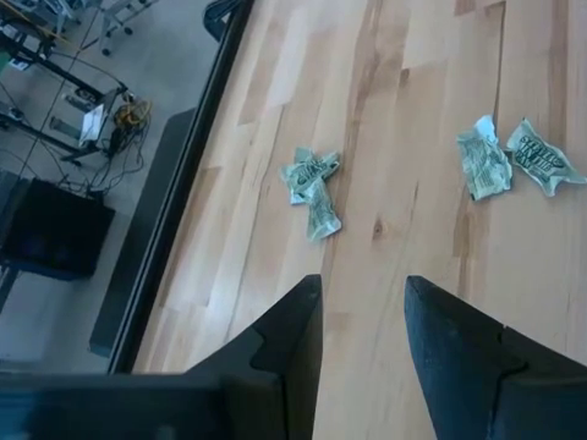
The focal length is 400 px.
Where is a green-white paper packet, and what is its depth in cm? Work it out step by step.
Pixel: (541, 159)
Edge pixels: (529, 176), (558, 148)
Apparent span = sqrt((558 - 529)^2 + (176 - 148)^2) = 40 px
Actual span: about 2.4 cm
Distance = focal length * actual span / apparent span = 400 * 2.4 / 40 = 24.0 cm
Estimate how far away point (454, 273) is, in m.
0.261
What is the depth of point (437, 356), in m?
0.082
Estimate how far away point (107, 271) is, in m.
2.254
